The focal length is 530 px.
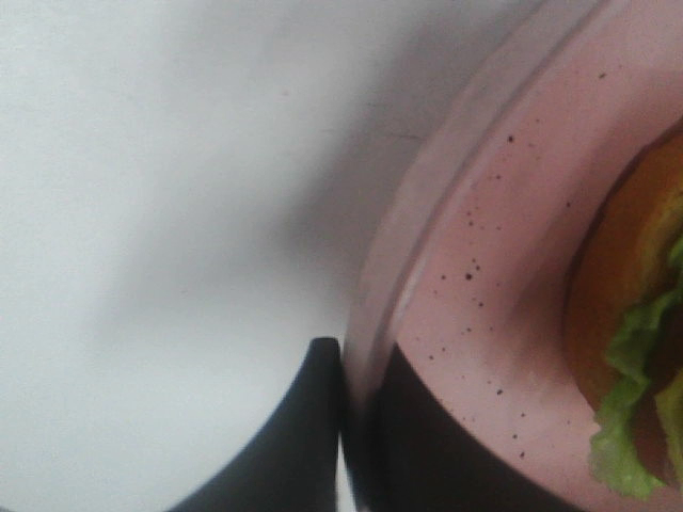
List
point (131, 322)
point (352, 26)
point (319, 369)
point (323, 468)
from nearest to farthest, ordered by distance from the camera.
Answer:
point (323, 468) → point (319, 369) → point (352, 26) → point (131, 322)

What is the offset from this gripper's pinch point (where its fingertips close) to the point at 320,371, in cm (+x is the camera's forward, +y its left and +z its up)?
(-1.7, 0.9, 1.4)

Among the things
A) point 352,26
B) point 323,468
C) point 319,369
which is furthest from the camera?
point 352,26

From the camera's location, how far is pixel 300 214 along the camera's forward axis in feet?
0.534

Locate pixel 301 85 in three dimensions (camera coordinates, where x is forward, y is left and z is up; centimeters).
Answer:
(14.7, 1.1, 4.2)

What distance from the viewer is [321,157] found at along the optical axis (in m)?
0.156

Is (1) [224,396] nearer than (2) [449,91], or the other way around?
(2) [449,91]

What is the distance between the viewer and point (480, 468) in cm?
6.9

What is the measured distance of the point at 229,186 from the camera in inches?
6.09

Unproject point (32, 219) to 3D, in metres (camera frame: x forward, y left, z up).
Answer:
(0.154, 0.088, 0.005)

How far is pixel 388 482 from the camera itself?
0.261 feet

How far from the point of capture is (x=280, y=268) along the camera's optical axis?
170 mm

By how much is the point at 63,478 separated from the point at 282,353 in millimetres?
92

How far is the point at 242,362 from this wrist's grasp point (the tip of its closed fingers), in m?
0.083

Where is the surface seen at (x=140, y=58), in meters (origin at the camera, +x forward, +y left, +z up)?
(0.138, 0.052, 0.046)

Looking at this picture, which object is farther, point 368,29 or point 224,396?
point 224,396

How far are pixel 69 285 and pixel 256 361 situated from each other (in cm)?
6.5

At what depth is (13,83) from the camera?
136 millimetres

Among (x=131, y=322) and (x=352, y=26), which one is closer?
(x=352, y=26)

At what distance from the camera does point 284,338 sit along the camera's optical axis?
0.184 m

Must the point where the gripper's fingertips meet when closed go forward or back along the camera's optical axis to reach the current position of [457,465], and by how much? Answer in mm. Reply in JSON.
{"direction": "back", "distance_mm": 46}

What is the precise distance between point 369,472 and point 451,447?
2.7 centimetres

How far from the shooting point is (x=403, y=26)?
0.145 m

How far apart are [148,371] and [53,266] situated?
4.8cm

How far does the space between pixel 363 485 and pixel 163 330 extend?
0.104 m

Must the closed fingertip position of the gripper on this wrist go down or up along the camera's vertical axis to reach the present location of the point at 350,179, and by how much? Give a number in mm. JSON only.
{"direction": "up", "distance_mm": 56}
